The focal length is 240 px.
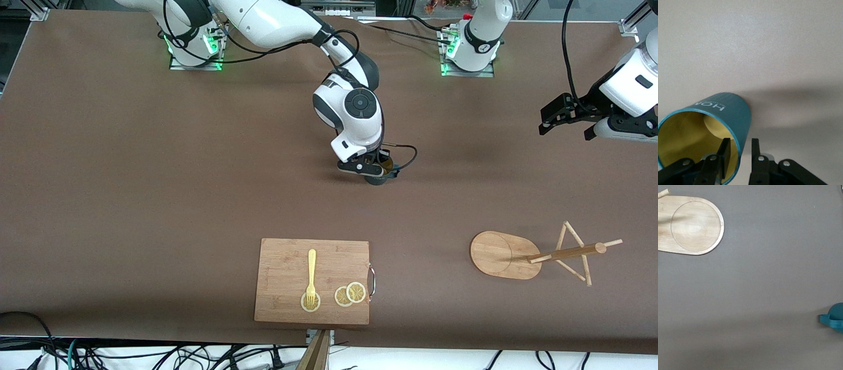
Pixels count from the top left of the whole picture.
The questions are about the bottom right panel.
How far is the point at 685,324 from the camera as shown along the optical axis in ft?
1.889

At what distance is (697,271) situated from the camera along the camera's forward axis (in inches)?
22.72

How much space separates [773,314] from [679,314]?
0.237m

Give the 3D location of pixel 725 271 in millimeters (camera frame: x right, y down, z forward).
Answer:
(-62, -13, 587)

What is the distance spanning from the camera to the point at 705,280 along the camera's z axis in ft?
1.904

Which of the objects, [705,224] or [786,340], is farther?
[786,340]

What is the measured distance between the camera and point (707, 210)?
56.8 cm

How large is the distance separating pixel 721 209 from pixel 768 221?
12.0 centimetres

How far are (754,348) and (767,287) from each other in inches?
6.26

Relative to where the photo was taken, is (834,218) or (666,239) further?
(834,218)

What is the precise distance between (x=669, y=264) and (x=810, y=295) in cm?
36.1

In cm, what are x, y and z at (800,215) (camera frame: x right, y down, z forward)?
(12.2, -15.1, 61.0)

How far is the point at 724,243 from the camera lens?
585mm

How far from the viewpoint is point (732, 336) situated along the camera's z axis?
59.3 cm

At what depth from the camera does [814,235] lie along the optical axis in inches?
24.23

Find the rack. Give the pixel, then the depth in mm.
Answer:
[681, 225], 562 mm

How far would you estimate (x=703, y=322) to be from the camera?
58.2 centimetres
